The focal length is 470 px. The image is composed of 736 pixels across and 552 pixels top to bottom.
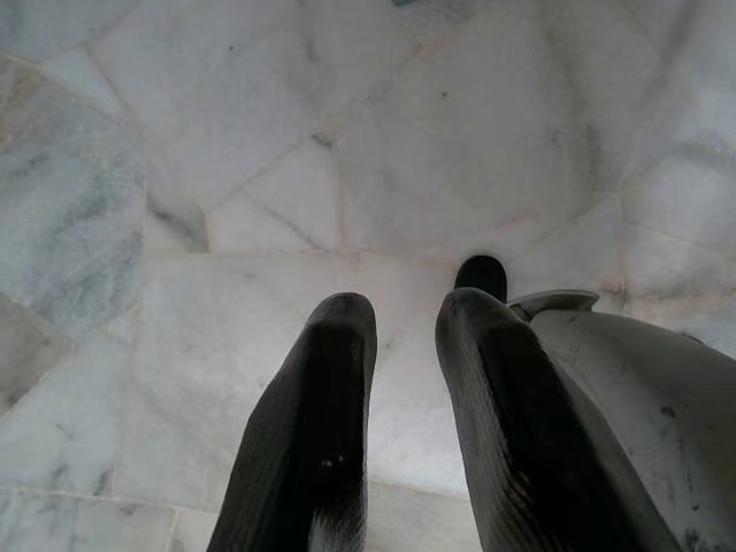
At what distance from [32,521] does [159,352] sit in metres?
0.357

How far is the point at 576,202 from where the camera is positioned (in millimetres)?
658

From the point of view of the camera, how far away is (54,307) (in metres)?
0.749

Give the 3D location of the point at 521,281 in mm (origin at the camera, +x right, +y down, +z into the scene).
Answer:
(212, 10, 665)

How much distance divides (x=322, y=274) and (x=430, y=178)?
0.697 feet

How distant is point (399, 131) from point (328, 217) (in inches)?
6.47

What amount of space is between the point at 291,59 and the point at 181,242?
0.327 m

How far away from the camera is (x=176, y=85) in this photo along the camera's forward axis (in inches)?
28.61

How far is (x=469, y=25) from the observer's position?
674mm

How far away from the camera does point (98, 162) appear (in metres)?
0.741

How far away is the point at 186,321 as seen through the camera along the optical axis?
28.56 inches

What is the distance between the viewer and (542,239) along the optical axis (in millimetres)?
662

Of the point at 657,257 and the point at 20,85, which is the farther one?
the point at 20,85

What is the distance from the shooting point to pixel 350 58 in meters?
0.693

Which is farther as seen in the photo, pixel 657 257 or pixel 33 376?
pixel 33 376

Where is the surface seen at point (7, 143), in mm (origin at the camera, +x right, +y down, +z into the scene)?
(-596, -214, 758)

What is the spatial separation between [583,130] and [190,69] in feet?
1.960

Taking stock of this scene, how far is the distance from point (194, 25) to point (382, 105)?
0.324 metres

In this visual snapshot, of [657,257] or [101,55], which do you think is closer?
[657,257]

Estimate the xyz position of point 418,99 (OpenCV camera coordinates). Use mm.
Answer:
(67, -255, 682)

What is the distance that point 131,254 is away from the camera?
73.4 cm
